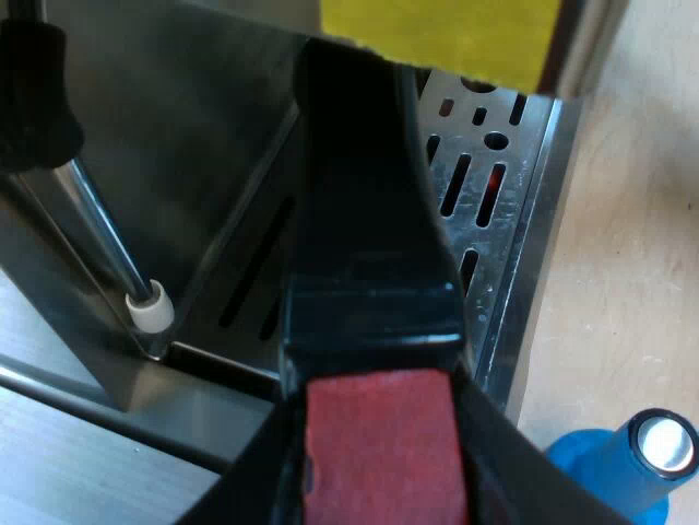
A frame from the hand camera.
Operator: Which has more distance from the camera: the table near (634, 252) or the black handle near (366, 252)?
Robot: table
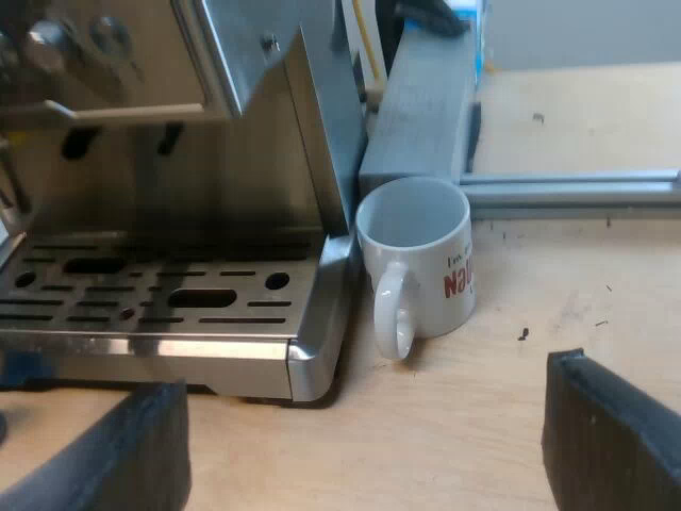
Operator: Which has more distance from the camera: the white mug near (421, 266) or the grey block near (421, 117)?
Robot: grey block
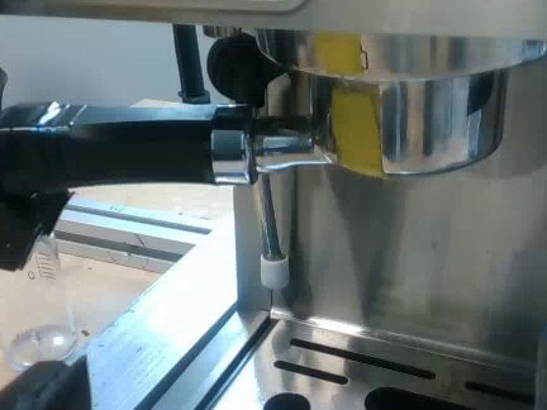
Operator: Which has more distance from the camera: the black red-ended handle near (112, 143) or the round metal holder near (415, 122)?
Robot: black red-ended handle
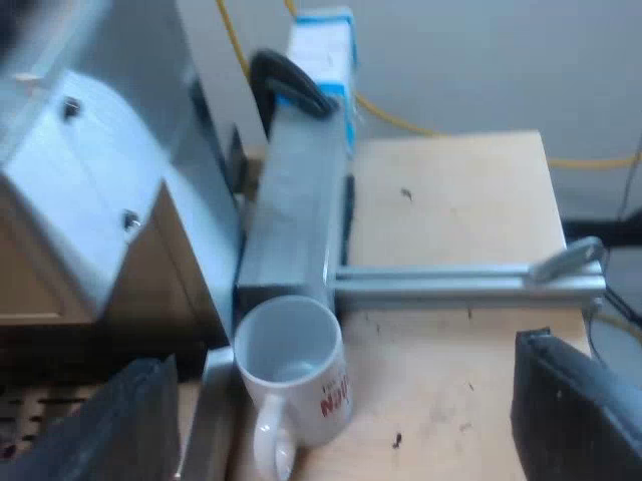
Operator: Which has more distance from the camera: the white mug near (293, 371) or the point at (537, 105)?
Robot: point at (537, 105)
